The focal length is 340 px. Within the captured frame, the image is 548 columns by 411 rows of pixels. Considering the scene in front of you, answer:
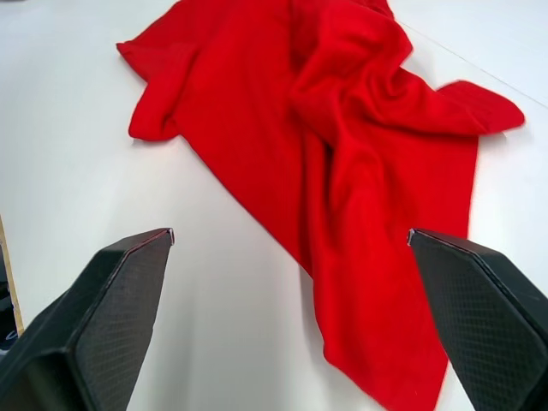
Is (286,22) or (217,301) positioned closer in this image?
(217,301)

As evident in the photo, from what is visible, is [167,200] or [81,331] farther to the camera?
[167,200]

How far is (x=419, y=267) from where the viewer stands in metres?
0.099

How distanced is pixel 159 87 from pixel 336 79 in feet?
0.521

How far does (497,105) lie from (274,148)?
165mm

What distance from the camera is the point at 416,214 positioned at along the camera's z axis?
8.35 inches

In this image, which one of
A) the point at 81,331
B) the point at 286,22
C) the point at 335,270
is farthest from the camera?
the point at 286,22

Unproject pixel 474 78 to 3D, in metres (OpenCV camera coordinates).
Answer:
(0.159, -0.100, 0.260)

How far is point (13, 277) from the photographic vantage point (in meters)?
0.237

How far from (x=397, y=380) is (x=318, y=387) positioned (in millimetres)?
40

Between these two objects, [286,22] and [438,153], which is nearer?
[438,153]

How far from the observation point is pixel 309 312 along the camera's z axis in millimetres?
189

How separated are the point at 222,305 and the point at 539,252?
0.185 metres

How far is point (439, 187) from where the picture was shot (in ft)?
0.716

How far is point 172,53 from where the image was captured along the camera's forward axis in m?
0.331

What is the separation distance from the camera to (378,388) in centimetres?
16.4

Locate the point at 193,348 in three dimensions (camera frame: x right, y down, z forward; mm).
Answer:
(-45, 82, 189)

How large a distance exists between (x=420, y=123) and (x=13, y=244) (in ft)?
1.048

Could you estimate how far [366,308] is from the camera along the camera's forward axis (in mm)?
182

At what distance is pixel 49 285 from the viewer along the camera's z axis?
0.228 m

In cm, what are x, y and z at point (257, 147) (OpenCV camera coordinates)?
(-1.3, -4.4, 25.6)

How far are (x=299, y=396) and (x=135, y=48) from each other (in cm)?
35.4

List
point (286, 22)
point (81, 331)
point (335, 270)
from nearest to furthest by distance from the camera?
point (81, 331), point (335, 270), point (286, 22)
